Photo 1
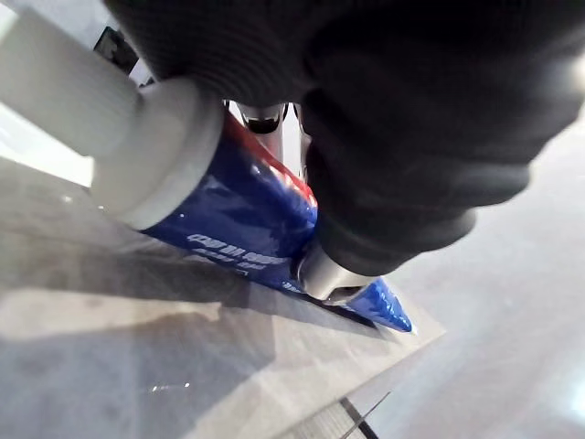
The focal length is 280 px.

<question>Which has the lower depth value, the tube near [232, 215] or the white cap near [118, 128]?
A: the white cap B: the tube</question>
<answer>A</answer>
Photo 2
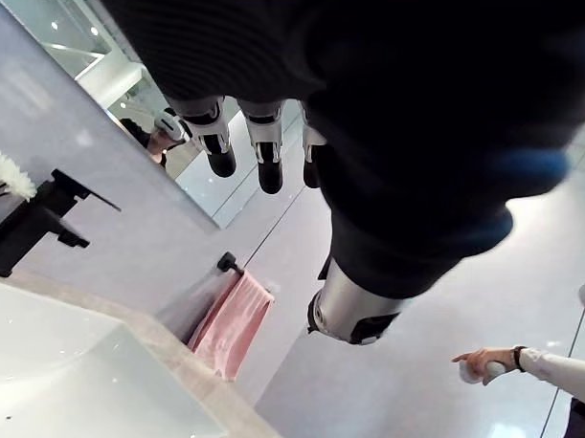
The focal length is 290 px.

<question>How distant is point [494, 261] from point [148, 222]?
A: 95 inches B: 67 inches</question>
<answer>B</answer>
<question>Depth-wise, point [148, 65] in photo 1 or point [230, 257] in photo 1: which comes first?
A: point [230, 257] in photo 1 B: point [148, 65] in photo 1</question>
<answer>B</answer>
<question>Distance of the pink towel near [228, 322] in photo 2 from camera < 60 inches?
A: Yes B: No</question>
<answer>A</answer>
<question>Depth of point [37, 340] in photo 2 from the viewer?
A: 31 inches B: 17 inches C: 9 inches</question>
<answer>B</answer>
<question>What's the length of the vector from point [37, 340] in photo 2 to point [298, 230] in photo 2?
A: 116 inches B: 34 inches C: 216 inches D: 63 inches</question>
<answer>B</answer>
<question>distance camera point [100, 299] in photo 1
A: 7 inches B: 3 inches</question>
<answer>B</answer>
